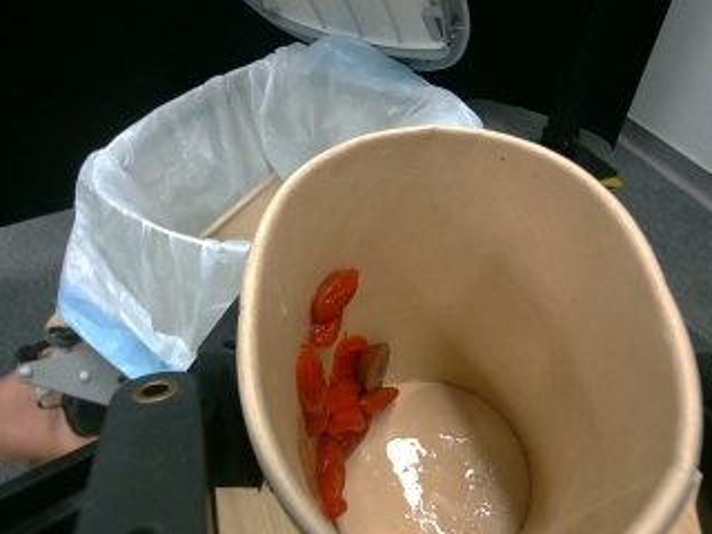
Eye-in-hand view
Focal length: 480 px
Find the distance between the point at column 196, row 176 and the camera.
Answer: around 35.3 cm
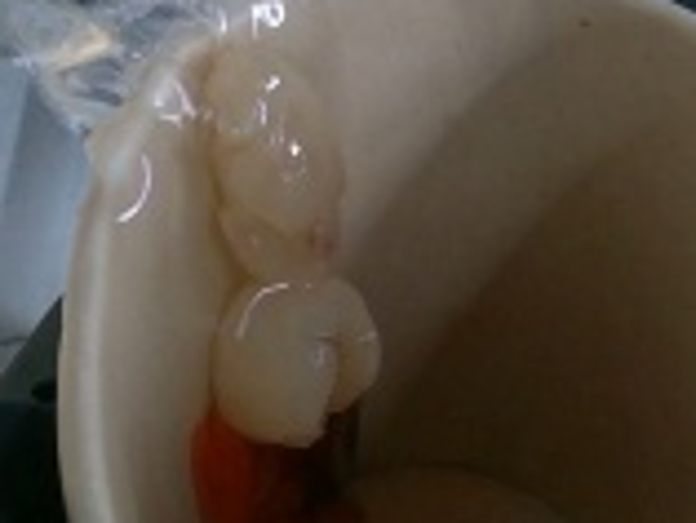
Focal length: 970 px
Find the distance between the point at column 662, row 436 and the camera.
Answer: around 11.4 cm
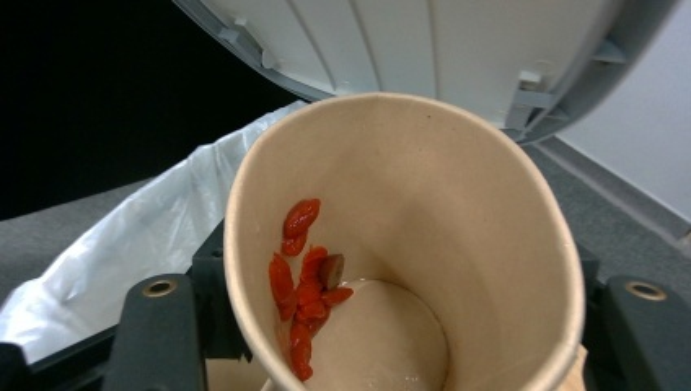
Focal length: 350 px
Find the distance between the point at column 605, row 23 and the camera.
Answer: around 9.5 cm
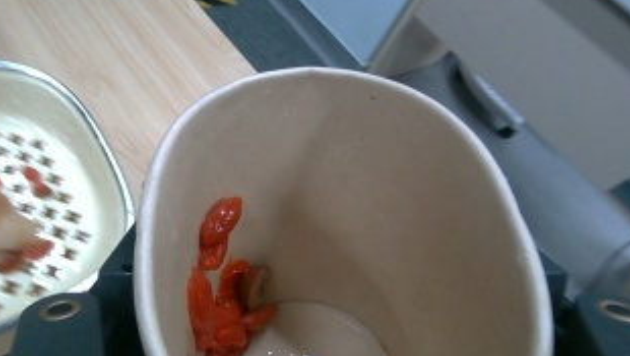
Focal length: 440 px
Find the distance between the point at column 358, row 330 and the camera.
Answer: around 14.6 cm
